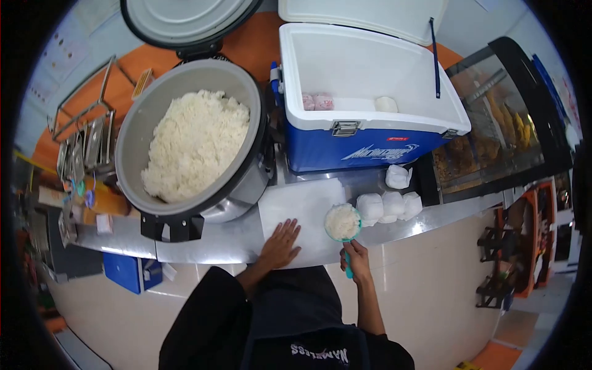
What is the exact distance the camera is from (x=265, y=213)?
0.590 m

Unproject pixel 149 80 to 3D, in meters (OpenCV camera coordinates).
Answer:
(-0.568, -0.402, 0.456)

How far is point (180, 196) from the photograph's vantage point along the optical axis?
1.117 ft

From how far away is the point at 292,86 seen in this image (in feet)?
0.987

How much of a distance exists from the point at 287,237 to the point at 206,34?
608 millimetres

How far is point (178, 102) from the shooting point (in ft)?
1.342

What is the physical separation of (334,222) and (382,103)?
501 mm

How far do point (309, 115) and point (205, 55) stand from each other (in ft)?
1.049

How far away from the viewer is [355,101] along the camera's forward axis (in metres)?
0.664

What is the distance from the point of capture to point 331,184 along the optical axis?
628 mm

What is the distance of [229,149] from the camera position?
40.8cm

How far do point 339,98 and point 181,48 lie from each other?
0.572 meters

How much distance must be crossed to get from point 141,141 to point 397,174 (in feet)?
2.657

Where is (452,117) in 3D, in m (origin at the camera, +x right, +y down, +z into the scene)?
(0.444, -0.203, 0.387)

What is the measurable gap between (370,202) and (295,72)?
16.64 inches

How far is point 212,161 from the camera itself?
39.4 centimetres

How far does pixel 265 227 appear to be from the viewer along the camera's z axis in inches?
23.19

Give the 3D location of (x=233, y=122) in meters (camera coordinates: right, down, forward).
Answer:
(-0.156, -0.152, 0.412)
